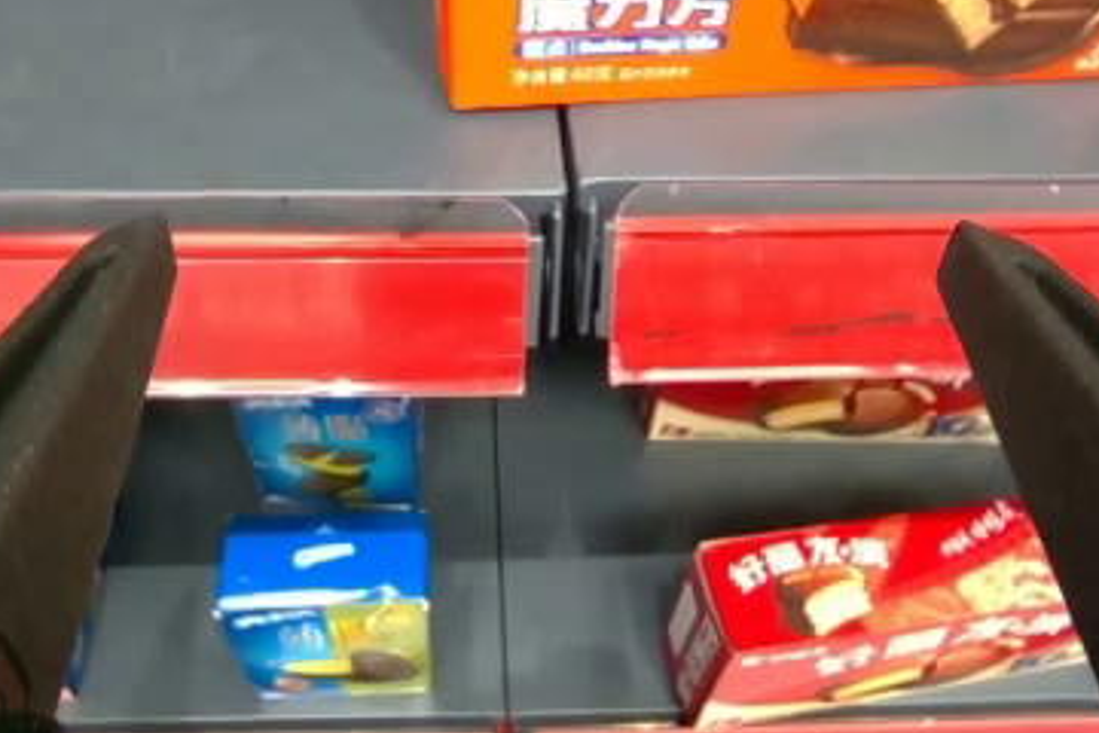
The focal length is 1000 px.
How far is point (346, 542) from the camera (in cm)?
46.2
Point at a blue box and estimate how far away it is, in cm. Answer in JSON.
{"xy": [325, 572], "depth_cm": 45.5}
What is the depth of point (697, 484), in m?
0.61
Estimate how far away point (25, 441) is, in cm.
8.5
